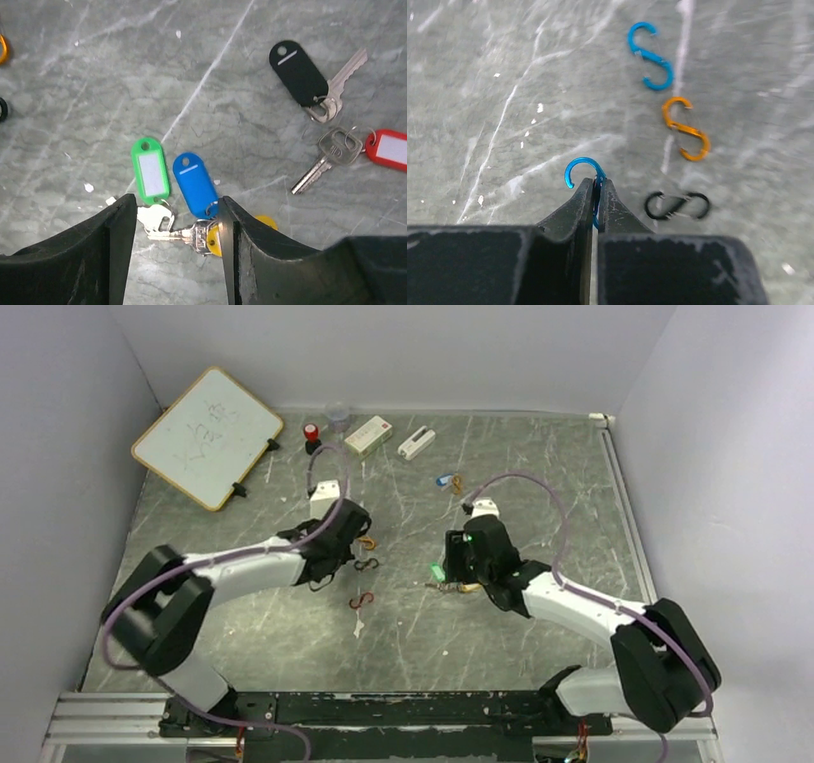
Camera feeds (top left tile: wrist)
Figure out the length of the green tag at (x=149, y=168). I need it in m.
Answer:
It comes to about 0.047 m.
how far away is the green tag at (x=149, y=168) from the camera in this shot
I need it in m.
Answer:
Close to 0.199 m.
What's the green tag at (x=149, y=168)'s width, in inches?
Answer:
0.9 in wide.
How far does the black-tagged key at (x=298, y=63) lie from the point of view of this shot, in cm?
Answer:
I'd say 17.9 cm.
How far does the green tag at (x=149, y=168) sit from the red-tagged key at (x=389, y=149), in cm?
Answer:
Looks like 15.6 cm.
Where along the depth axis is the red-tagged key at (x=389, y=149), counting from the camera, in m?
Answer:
About 0.170 m from the camera.
